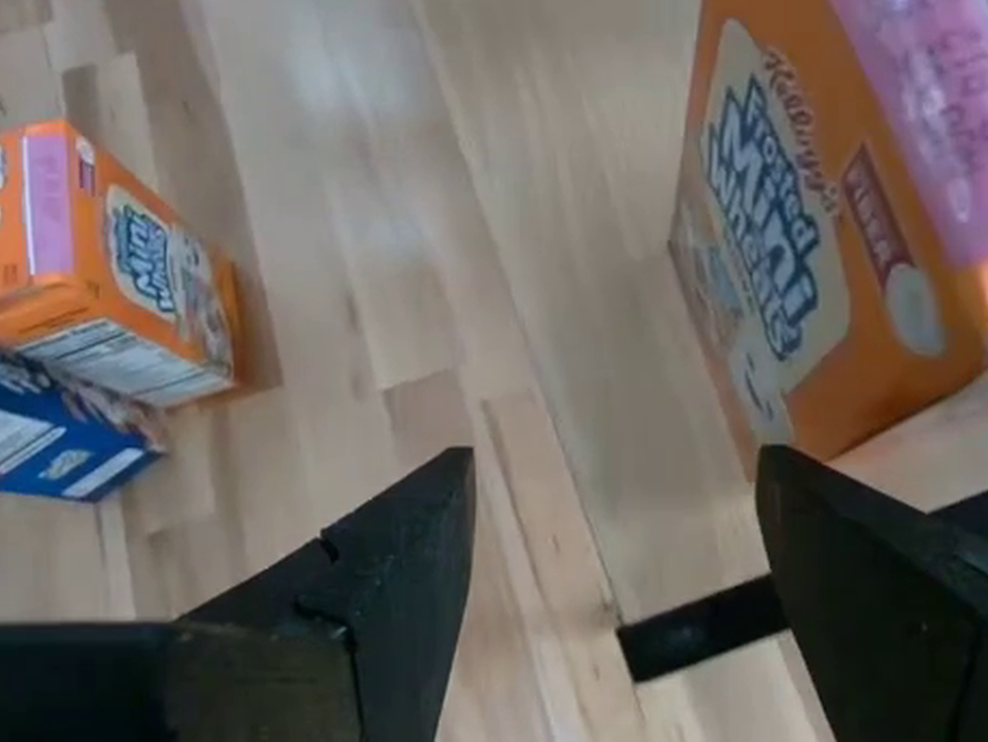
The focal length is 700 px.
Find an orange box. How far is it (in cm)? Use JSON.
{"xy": [96, 288], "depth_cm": 23.9}
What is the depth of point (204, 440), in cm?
33.7
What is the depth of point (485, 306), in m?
0.350
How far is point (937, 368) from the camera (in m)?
0.073
